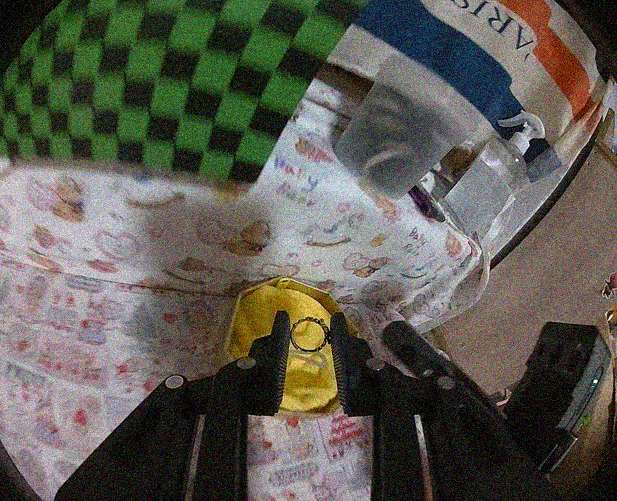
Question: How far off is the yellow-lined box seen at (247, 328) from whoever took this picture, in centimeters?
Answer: 17.3 centimeters

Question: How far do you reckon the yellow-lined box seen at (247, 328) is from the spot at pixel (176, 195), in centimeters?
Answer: 11.0 centimeters

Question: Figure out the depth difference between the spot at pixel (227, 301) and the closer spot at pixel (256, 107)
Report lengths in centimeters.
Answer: 13.8 centimeters

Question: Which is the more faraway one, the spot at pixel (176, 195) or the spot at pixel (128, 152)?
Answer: The spot at pixel (176, 195)

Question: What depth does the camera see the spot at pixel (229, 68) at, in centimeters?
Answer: 5.7 centimeters

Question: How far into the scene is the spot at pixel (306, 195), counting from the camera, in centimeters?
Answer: 14.2 centimeters

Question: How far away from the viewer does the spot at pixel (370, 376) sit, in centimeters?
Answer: 7.3 centimeters

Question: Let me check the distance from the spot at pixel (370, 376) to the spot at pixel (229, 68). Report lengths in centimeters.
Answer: 11.6 centimeters

